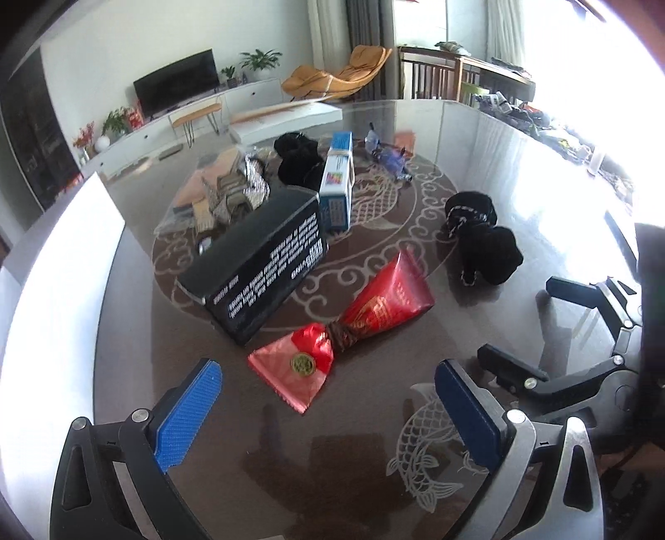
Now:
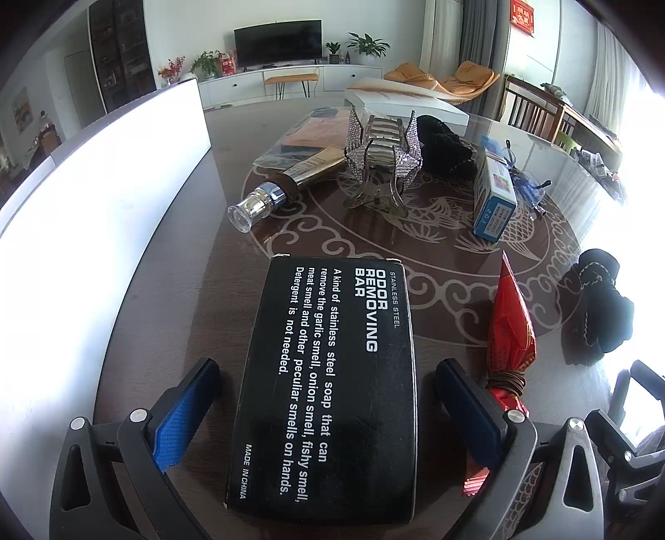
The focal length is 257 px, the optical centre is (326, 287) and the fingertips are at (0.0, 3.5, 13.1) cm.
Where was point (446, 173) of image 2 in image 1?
[305, 182]
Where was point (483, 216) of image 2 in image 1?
[324, 213]
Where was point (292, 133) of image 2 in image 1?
[180, 193]
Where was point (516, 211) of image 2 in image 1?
[376, 189]
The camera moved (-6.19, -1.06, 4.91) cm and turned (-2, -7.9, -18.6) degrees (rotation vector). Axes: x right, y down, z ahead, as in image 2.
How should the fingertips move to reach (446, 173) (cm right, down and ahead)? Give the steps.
Same point in image 1: (305, 182)
Lens distortion: too large to triangulate
Estimated depth: about 19.9 cm
Right of the camera: about 11.0 cm
Down from the camera: about -10.4 cm
Offset = (right, down, depth) - fingertips = (11.0, -10.4, 19.9) - (0.0, 3.5, 13.1) = (11.0, -13.9, 6.8) cm
Between the fingers? no
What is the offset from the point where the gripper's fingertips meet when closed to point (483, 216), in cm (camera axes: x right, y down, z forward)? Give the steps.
Same point in image 1: (324, 213)
Lens distortion: too large to triangulate
Estimated depth: about 14.6 cm
Right of the camera: about 10.7 cm
Down from the camera: about -4.8 cm
Offset = (right, down, depth) - fingertips = (10.7, -4.8, 14.6) - (0.0, 3.5, 13.1) = (10.7, -8.3, 1.5) cm
Between the fingers? no
